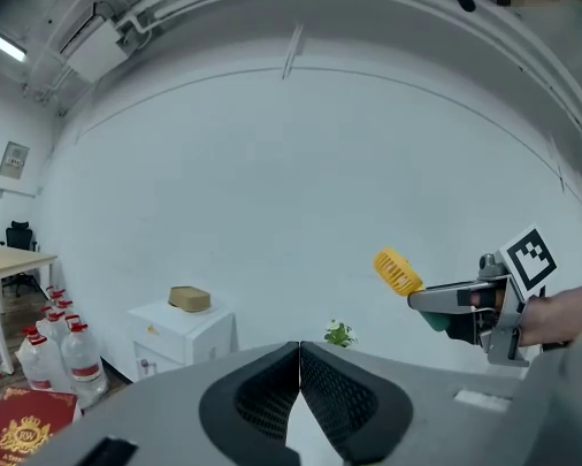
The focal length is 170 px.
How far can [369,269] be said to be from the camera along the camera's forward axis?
64.5 centimetres

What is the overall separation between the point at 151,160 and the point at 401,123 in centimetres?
142.6

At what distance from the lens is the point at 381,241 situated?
0.657 m

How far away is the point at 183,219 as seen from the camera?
2.608ft

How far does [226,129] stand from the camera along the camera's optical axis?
837 mm

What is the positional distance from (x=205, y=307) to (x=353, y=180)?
788 mm

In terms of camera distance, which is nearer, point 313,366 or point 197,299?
point 313,366

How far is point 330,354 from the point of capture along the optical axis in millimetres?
80

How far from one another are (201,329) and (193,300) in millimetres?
115

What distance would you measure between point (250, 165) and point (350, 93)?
655 mm

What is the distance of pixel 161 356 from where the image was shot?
413 millimetres

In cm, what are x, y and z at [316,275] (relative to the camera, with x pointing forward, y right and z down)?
(67.2, 10.3, 17.0)

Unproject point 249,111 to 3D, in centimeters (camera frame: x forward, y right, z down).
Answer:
(83.6, -22.8, -65.6)

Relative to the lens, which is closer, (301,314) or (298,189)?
(301,314)

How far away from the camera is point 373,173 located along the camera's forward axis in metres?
0.700

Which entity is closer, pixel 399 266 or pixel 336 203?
pixel 399 266

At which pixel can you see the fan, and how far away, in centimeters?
(399, 272), 19.8 centimeters

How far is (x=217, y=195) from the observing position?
30.86 inches
